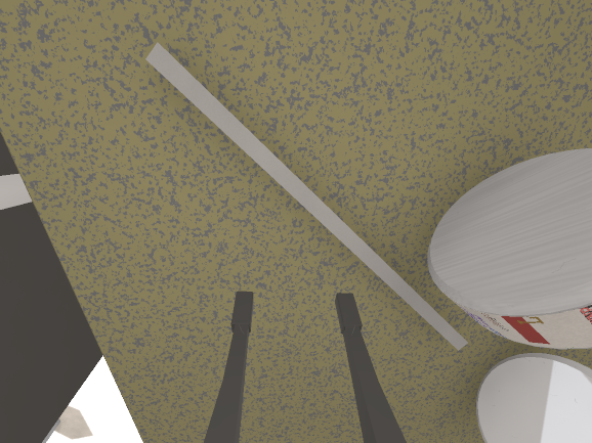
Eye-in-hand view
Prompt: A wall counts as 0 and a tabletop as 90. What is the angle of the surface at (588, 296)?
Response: 41°.

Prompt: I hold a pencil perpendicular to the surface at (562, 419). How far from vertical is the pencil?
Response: 90°.

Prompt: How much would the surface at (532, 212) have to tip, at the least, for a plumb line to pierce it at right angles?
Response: 90°.

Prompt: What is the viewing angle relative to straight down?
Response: 18°.

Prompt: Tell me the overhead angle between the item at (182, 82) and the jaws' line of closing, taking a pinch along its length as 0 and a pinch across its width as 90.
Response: 41°.

